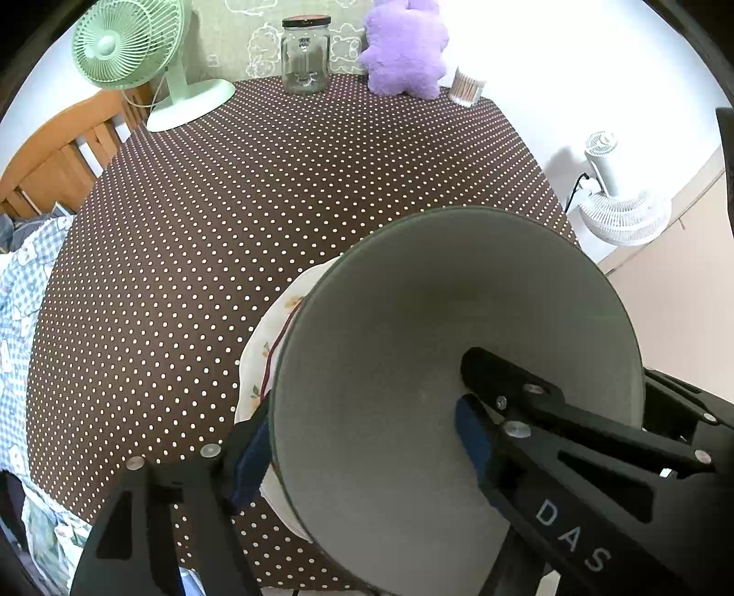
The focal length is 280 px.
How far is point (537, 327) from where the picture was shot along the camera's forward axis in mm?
96

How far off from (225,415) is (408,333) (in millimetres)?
150

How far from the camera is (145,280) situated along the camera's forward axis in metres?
0.20

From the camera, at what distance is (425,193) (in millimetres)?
263

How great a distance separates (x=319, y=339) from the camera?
74mm

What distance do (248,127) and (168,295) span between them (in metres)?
0.25

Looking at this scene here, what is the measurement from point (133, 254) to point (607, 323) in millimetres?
353

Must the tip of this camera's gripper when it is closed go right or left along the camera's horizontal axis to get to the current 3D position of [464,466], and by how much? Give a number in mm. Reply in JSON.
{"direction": "right", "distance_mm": 35}

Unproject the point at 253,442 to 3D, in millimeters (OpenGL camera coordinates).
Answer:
(-35, -37, -74)

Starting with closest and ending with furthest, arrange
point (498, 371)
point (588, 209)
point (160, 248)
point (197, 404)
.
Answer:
point (498, 371)
point (197, 404)
point (160, 248)
point (588, 209)

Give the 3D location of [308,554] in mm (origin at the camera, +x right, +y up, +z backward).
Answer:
(-42, -161, -140)

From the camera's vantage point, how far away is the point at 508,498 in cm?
4.4

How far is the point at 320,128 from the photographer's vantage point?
0.29 metres

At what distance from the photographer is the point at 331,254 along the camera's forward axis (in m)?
0.22

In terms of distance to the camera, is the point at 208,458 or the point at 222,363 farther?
the point at 222,363

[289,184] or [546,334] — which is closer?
[546,334]

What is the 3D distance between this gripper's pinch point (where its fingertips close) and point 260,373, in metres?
0.06

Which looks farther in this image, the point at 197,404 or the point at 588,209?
the point at 588,209

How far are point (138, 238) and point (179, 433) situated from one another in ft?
0.66

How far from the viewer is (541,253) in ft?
0.26

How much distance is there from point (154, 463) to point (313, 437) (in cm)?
18.2

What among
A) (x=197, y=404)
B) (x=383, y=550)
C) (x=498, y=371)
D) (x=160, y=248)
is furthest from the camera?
(x=160, y=248)

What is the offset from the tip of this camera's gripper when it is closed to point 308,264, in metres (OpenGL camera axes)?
(-0.049, 0.078, -0.087)

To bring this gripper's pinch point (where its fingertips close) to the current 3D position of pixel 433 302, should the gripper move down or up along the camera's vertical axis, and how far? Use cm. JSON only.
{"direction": "up", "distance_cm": 4.0}

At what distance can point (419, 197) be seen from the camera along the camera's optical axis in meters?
0.26

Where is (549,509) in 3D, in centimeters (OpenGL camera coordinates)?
(3.2, -3.4, -3.4)
